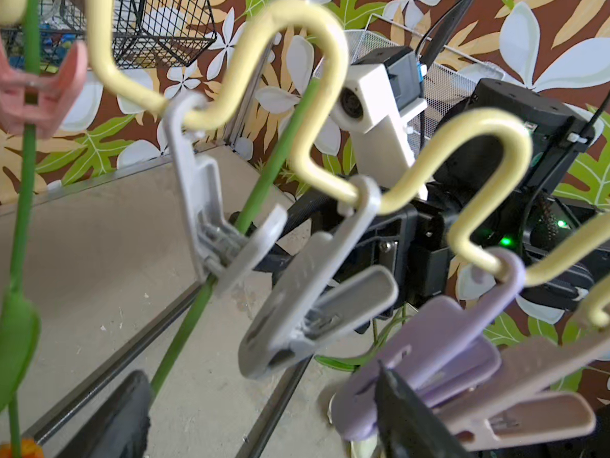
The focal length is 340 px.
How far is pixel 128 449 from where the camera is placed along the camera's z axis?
0.267 feet

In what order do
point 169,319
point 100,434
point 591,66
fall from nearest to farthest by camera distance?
point 100,434 → point 169,319 → point 591,66

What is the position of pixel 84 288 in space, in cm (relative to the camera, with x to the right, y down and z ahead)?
(-30.8, 7.6, 45.6)

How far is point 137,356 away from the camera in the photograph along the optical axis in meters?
0.437

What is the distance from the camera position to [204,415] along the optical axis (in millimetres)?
435

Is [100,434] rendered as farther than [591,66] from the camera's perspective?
No

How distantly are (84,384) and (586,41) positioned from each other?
0.804 metres

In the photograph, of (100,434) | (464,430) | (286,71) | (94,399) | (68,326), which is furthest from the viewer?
(286,71)

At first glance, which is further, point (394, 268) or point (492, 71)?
point (492, 71)

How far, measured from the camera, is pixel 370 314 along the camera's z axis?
5.67 inches

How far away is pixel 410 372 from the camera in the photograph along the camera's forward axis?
0.140 m

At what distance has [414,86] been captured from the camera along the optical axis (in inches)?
7.85

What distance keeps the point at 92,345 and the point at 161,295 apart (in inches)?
4.36

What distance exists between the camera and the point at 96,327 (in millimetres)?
434

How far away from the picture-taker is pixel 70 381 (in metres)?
0.385

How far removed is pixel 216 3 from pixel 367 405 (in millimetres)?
671

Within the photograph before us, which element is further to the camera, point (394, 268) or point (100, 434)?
point (394, 268)

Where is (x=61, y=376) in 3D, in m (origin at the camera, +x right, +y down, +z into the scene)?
(-0.282, 0.157, 0.383)

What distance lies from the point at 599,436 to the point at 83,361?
0.580 m

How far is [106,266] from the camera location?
1.618 ft

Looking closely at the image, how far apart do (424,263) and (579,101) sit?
1.757 feet

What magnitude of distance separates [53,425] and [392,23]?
0.757m

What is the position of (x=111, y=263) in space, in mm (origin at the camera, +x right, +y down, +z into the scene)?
(-295, 48, 500)
